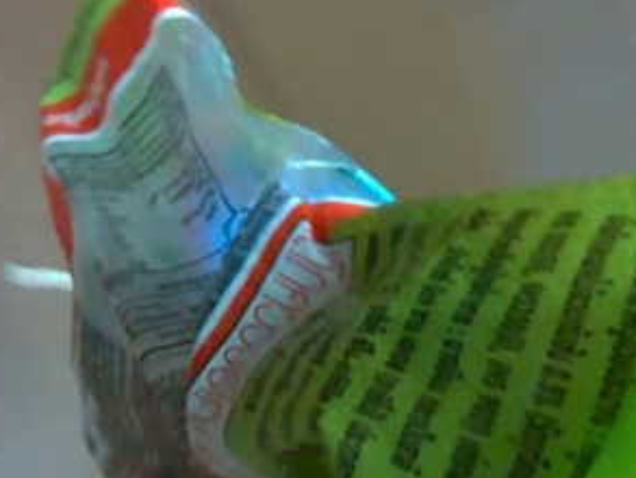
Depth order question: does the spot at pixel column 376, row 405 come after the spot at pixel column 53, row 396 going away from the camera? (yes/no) No
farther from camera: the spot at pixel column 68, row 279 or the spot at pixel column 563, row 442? spot at pixel column 68, row 279
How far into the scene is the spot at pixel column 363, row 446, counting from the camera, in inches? 2.9
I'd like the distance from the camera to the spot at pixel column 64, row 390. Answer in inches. 12.4
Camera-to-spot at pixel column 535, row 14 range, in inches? 13.2
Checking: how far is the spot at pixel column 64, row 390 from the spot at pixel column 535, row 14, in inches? 10.9
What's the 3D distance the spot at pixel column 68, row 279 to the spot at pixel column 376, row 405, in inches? 11.1
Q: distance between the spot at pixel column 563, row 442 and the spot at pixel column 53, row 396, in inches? 11.3
